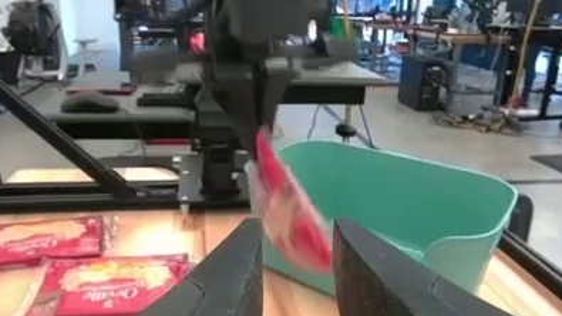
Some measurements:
Operator: sideways and vertical correction to aim the gripper at the red packet located at <105, 288> in inches? No need to be exact.
Robot: 7 in to the left, 9 in down
Operator: Please report the distance between the lens and the red packet located at <105, 288>. Give it in inches. No need to be exact.
Robot: 19 in
